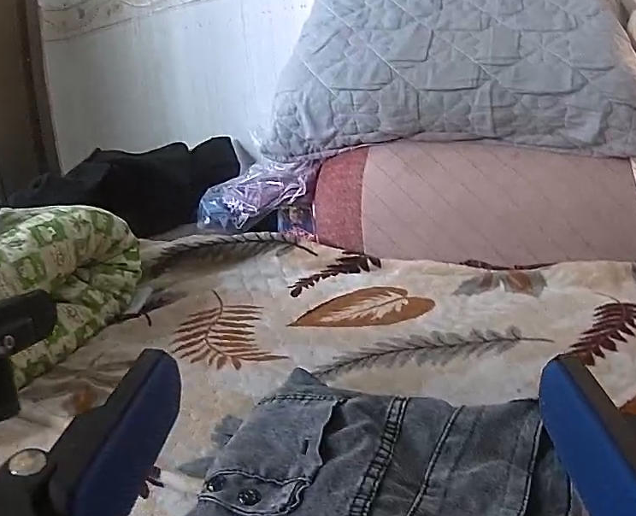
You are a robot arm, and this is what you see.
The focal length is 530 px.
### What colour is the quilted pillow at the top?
The quilted pillow is light grey.

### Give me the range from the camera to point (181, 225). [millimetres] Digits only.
909

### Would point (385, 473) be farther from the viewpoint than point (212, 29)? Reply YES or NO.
NO

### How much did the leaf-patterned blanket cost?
I can't tell the blanket's price from the photo.

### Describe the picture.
A gripper's two blue-padded jaws reach over folded grey denim on a leaf-patterned blanket, with a rolled green-and-white cloth, dark fabric, a plastic bag and pillow-like items behind.

